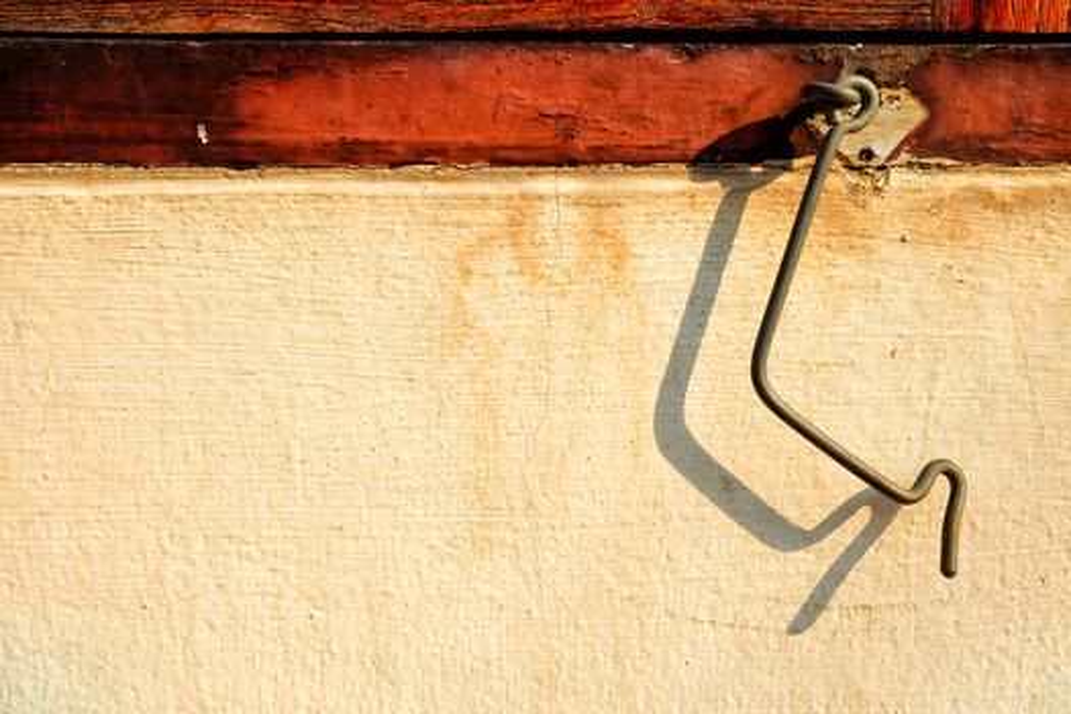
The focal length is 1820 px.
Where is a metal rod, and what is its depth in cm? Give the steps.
Location: (780, 296)
Opposite edges: (804, 88), (947, 574)
Size in the image = sqrt((947 - 804)^2 + (574 - 88)^2) = 507 px
Actual size ≈ 17.0 cm
Depth = focal length * actual size / size in the image = 1820 * 17.0 / 507 = 61.0 cm
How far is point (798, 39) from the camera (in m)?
0.63
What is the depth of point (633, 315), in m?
0.64
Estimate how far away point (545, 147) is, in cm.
62.9
